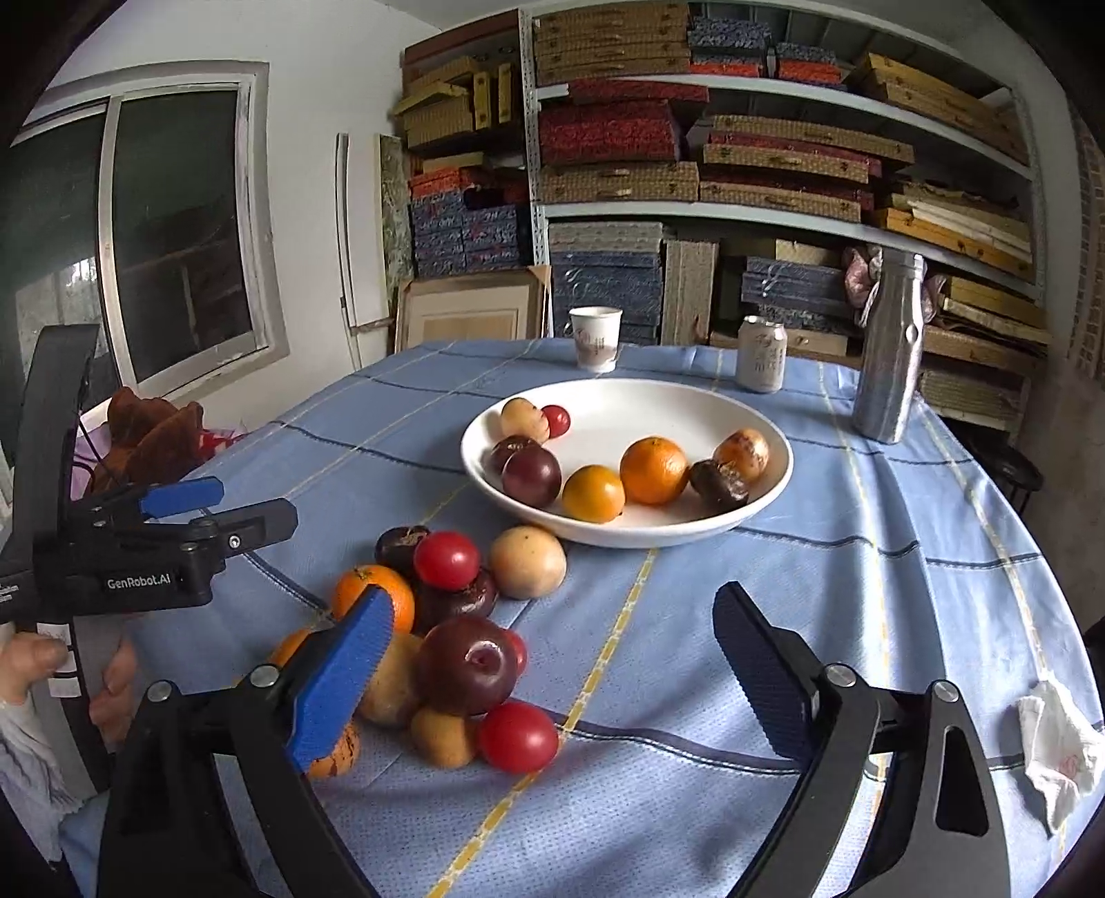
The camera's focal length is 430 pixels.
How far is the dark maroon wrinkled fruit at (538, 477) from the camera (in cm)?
28.9
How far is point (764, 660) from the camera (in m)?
0.079
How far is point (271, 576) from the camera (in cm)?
24.4
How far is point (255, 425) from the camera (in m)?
1.164
